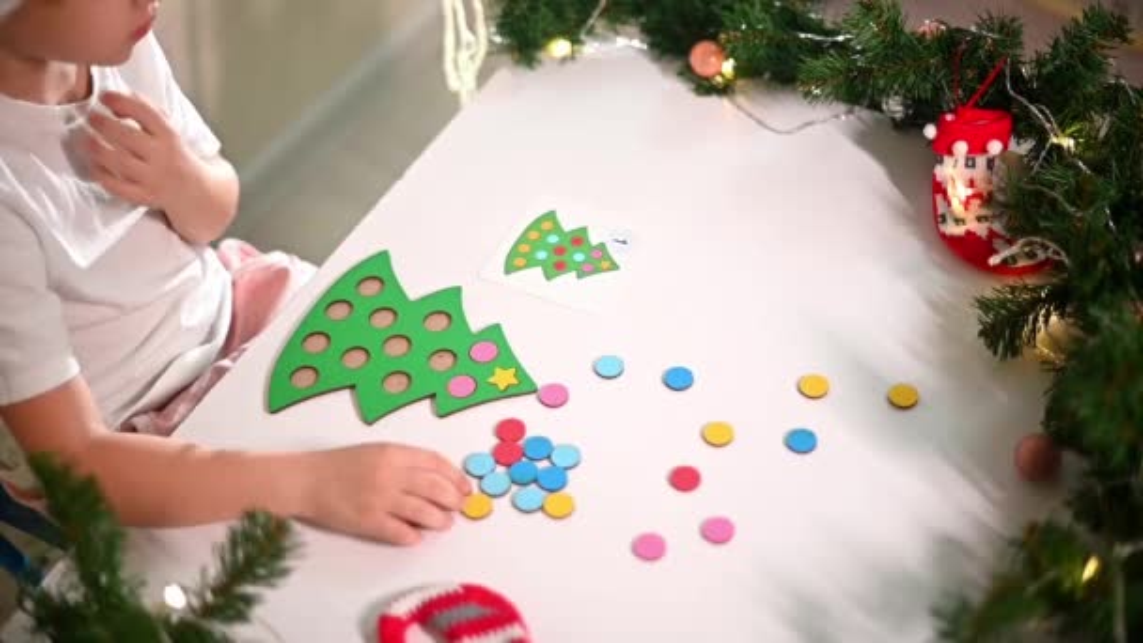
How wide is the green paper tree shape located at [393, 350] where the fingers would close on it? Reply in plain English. I'd put it at 0.12 metres.
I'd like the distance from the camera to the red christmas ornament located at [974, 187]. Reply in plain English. The depth is 1.42 metres.
